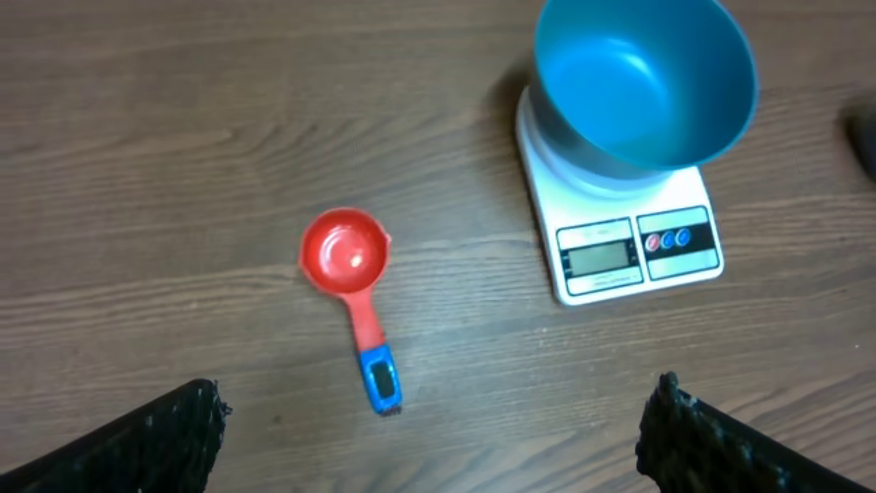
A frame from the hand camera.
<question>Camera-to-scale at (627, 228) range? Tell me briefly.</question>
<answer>367mm.</answer>
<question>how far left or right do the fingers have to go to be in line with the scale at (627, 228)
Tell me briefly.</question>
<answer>156mm to the right or so.</answer>
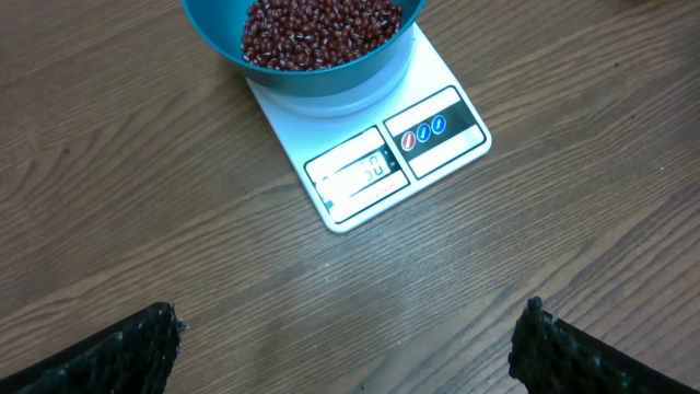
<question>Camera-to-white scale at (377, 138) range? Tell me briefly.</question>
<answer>284mm.</answer>
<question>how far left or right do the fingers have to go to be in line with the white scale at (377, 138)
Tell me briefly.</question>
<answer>22mm to the right or so.</answer>
